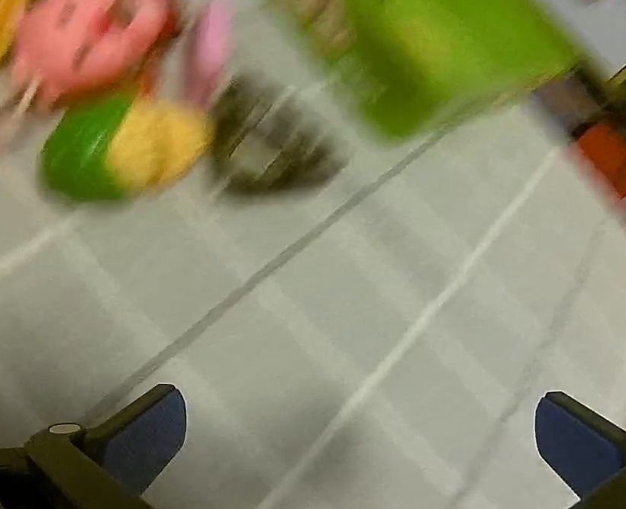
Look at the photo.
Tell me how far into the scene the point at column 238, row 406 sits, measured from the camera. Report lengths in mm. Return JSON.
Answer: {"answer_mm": 225}
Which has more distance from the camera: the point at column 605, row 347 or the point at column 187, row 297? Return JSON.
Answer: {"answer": "point at column 605, row 347"}
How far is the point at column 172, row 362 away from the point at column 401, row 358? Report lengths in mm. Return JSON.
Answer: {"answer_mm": 113}
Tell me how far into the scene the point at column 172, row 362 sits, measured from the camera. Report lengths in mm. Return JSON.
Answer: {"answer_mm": 221}
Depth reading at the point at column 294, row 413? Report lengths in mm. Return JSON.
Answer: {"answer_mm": 235}
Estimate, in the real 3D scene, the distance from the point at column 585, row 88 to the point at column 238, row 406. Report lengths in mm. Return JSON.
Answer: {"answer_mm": 1020}
